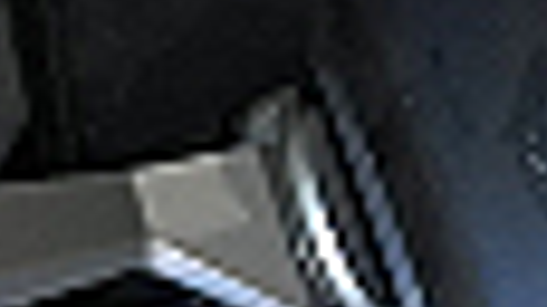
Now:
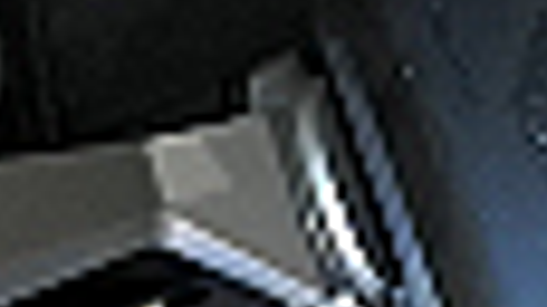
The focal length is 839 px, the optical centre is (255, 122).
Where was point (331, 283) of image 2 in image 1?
out of view
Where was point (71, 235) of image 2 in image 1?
[50, 251]
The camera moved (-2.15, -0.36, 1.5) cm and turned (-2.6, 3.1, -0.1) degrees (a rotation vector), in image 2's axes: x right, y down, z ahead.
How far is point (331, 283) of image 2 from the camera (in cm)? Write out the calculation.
Same point in image 1: out of view, so can't triangulate
Depth by eye ≈ 31.9 cm
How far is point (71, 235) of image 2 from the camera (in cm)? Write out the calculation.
Same point in image 1: (50, 251)
Lens distortion: small
Corrected for the turn = (50, 251) rotated by (2.6, -3.1, 0.1) degrees = (2, 213)
Parallax in x = 2 − 71 = -69 px
Pixels from centre = 2 − 255 = -253 px
Depth = (focal length × move right − pixels from centre × move ahead) / parallax = (839 × (-2.15) − (-253) × 1.5) / (-69) = (-1803.85 − (-379.5)) / (-69) = -1424.35 / (-69) = 20.6 cm
